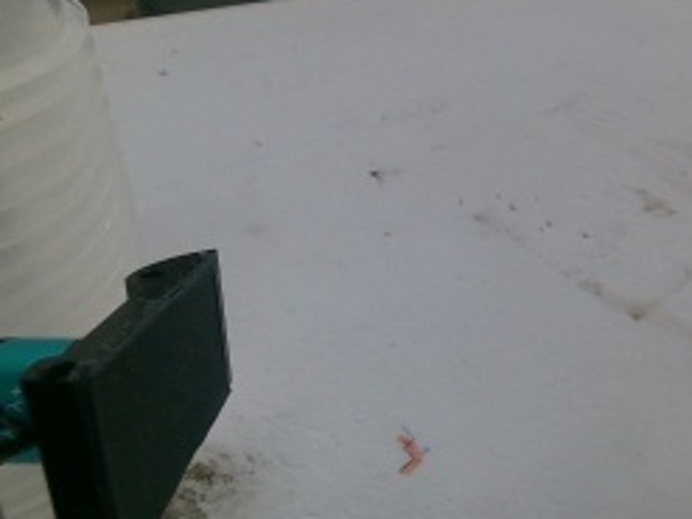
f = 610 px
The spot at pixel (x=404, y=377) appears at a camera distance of 0.17 meters.
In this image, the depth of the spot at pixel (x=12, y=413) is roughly 0.07 meters.
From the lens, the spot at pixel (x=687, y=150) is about 0.28 meters away.
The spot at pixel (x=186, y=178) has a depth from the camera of 0.25 meters.
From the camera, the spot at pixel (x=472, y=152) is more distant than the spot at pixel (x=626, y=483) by 0.14 meters.
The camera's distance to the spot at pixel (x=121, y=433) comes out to 0.07 meters.
